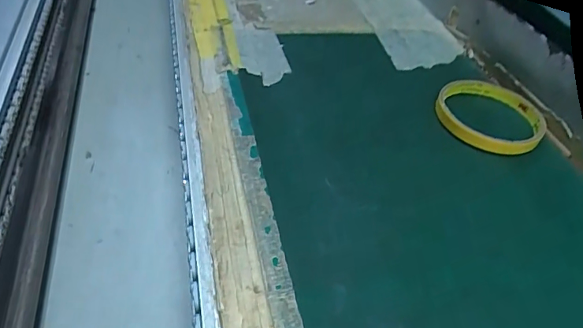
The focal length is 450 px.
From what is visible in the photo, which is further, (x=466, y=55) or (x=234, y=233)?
(x=466, y=55)

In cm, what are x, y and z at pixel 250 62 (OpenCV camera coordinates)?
(-3.4, -8.4, 37.1)

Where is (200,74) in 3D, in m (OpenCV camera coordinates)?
(-0.072, -0.071, 0.354)

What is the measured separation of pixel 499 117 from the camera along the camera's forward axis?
14.87 inches

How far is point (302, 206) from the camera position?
27.4cm

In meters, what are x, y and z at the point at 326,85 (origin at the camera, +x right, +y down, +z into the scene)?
(0.028, -0.063, 0.361)

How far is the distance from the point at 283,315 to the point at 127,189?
0.269m

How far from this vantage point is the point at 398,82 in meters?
0.378

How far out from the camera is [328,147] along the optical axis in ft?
1.031

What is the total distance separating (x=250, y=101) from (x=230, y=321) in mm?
174

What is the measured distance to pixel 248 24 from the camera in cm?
41.9

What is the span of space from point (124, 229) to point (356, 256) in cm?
23.6

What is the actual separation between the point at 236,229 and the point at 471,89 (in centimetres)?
24.2

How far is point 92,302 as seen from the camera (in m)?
0.351

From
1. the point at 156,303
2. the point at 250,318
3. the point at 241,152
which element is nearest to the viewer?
the point at 250,318

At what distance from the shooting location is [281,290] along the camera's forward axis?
22.7 centimetres

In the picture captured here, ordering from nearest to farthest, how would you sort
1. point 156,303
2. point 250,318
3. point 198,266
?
1. point 250,318
2. point 198,266
3. point 156,303

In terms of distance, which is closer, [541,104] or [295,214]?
[295,214]

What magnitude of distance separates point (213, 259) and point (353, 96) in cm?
17.6

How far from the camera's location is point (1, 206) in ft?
0.991

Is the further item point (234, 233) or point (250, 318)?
point (234, 233)

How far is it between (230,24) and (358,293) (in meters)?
0.274

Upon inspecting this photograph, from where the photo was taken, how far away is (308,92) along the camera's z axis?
35.6 centimetres
